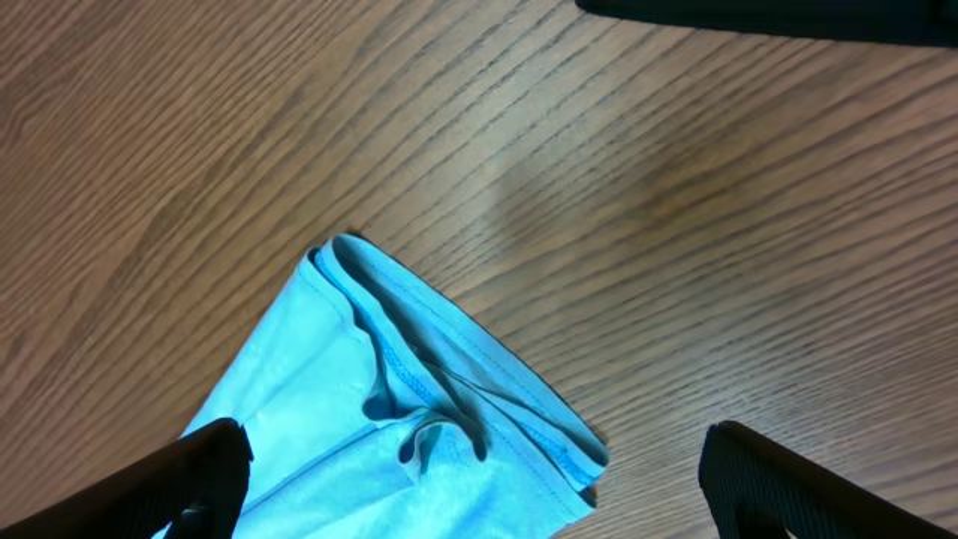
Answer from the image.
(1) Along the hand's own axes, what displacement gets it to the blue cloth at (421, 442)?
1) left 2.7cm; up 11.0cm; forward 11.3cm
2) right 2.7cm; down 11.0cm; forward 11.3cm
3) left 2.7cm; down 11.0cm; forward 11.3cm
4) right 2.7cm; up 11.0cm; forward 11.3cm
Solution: 3) left 2.7cm; down 11.0cm; forward 11.3cm
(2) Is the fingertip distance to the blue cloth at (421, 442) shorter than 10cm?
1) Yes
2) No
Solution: 2) No
